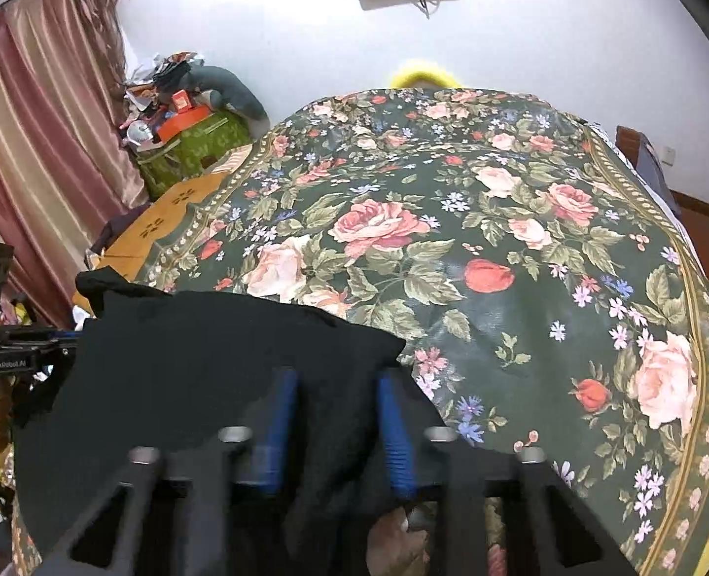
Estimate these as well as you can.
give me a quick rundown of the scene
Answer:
A gripper is in the foreground by a bunched-up black cloth, over a dark green covering printed with pink and red flowers. Behind it on the left are striped curtains and a pile of clutter on a green box. The wall at the back is plain and pale.
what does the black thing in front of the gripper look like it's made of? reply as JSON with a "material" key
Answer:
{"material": "fabric"}
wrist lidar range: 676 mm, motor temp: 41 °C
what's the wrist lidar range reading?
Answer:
The wrist lidar range reads 676 mm.
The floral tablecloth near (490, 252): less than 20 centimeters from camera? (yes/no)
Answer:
yes
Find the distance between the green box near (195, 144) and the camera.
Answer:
118.0 centimeters
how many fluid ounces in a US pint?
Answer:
16 US fl oz
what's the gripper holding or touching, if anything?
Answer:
black cloth, by the look of it
